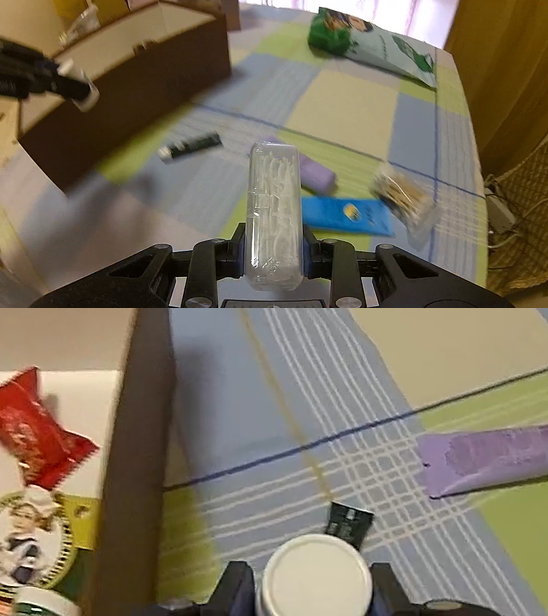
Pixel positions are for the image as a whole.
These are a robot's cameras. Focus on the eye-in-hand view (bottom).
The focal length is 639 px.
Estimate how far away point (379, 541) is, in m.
0.339
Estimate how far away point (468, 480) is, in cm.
35.8
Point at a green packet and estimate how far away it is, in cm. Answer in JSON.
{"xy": [18, 562], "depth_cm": 30.8}
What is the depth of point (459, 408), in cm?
40.4
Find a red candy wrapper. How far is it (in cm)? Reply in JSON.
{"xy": [31, 429], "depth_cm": 33.3}
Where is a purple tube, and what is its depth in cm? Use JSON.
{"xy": [509, 455], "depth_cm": 35.8}
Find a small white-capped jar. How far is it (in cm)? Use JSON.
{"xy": [316, 600], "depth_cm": 12.9}
